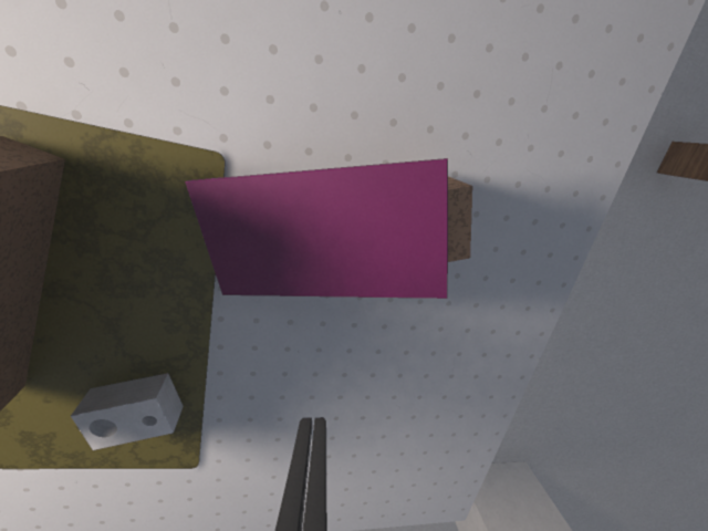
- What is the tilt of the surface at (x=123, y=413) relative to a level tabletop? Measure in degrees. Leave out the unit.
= 0
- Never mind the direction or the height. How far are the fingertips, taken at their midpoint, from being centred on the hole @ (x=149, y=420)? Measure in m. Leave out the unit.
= 0.227
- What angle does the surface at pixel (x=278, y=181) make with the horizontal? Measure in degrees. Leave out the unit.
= 22
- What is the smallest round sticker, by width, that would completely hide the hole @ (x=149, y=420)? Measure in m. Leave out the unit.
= 0.013
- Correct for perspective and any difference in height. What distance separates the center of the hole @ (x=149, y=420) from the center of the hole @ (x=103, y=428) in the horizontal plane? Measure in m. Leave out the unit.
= 0.041
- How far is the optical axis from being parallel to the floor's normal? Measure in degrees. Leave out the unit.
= 26
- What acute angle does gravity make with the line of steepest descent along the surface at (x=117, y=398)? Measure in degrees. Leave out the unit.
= 0
